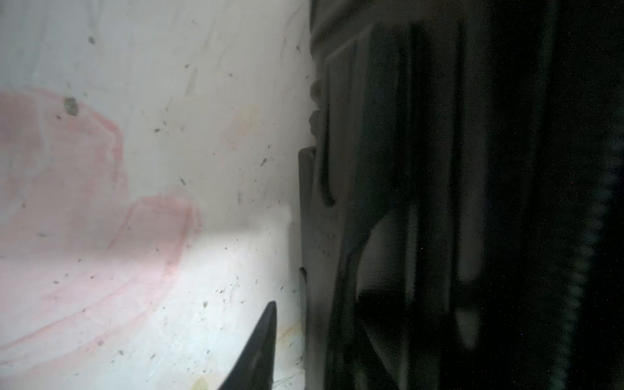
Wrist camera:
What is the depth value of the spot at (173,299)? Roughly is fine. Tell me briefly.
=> The depth of the spot at (173,299) is 11 centimeters.
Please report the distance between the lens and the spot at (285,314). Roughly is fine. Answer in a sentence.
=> From the viewpoint of this photo, the spot at (285,314) is 14 centimeters away.
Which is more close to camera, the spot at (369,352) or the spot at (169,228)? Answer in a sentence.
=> Depth-wise, of the spot at (369,352) and the spot at (169,228), the nearer is the spot at (369,352).
